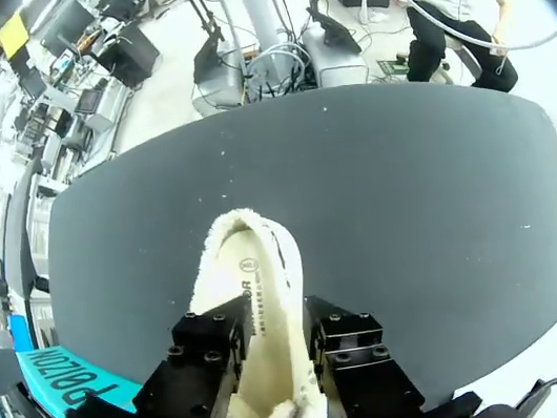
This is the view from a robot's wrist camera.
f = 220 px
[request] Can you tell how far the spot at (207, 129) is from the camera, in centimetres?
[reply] 25.4 centimetres.
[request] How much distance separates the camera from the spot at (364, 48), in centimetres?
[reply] 110.8 centimetres.
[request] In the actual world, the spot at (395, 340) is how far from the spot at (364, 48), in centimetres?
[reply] 158.8 centimetres.
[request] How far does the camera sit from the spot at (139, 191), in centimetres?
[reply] 26.0 centimetres.
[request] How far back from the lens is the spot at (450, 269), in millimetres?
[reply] 164 millimetres.
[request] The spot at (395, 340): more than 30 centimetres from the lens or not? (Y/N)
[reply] N.
